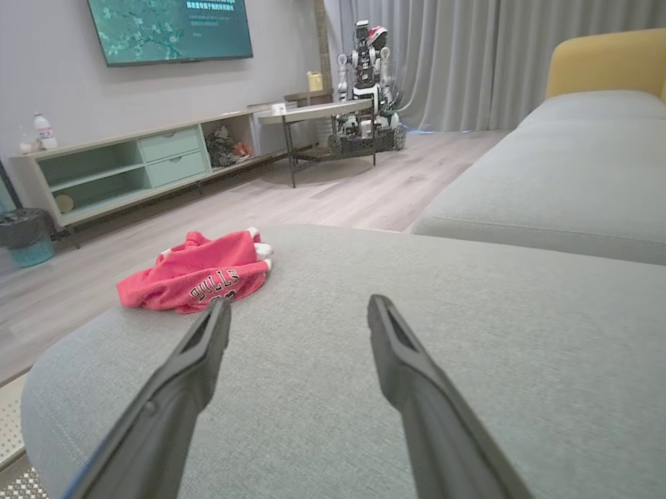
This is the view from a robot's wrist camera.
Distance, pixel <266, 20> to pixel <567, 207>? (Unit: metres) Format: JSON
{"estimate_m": 3.26}
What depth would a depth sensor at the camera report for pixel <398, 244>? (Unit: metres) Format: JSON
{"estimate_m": 0.49}
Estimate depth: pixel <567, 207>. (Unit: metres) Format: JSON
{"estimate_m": 0.62}
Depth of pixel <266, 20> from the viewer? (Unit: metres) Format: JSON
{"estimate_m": 3.06}
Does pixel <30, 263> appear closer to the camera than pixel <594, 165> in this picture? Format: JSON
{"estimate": false}
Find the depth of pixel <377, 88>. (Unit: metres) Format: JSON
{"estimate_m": 2.96}
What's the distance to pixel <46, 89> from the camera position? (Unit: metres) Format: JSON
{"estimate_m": 1.82}
